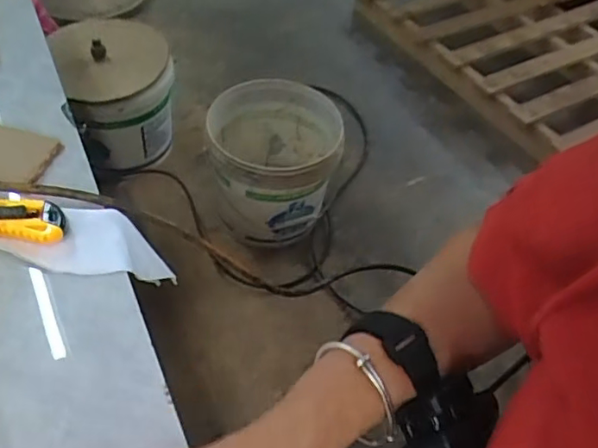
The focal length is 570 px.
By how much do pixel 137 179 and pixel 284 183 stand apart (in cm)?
50.4

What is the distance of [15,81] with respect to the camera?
0.582 meters

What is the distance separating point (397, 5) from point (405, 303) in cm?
203.7

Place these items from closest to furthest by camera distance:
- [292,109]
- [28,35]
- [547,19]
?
[28,35] → [292,109] → [547,19]

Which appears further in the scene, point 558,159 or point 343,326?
point 343,326

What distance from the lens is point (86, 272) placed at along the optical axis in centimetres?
45.0

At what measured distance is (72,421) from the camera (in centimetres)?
37.6

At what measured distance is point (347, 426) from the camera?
273mm

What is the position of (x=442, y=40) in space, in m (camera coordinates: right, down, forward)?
(0.494, -0.636, 2.029)

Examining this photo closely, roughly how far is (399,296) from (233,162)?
2.898ft

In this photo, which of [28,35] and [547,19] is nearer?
[28,35]

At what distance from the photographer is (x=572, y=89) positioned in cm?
189.8

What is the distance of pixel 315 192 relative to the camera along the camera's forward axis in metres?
1.312

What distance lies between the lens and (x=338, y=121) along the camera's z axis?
134.0 centimetres

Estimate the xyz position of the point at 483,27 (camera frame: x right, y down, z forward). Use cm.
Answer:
(65.6, -70.4, 209.8)

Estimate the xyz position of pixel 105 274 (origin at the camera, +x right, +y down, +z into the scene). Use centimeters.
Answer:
(-15.7, 4.1, 45.1)

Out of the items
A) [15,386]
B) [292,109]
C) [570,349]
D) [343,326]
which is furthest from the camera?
[292,109]

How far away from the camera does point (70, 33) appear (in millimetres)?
1286

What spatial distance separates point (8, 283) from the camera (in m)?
0.440

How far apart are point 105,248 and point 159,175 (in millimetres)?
1053

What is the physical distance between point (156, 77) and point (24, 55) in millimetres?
756

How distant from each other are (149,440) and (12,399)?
0.336 ft

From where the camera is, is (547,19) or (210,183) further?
(547,19)
